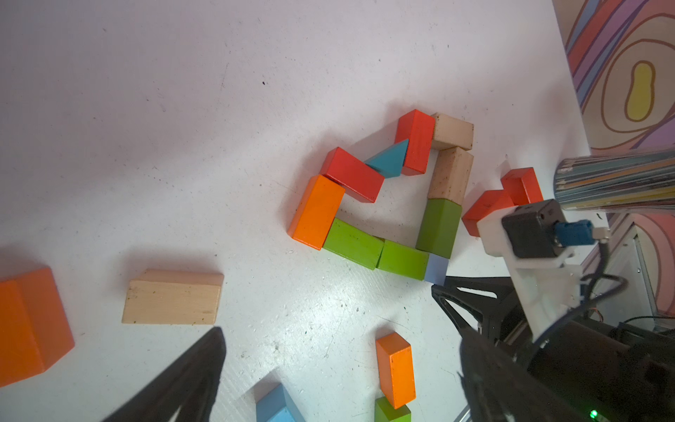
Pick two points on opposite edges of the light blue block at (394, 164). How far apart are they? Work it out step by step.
Actual size ≈ 2.8 cm
Edge pixels: (385, 149), (400, 174)
Size in pixels = √((400 − 385)² + (174 − 149)²) = 29 px
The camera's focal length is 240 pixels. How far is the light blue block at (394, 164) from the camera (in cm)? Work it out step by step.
Distance = focal length × actual size ÷ size in pixels = 240 × 2.8 ÷ 29 = 23.2 cm
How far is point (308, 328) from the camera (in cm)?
24.1
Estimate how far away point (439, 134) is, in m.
0.26
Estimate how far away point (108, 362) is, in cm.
18.4
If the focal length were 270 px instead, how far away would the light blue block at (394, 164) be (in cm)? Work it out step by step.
Distance = focal length × actual size ÷ size in pixels = 270 × 2.8 ÷ 29 = 26.1 cm
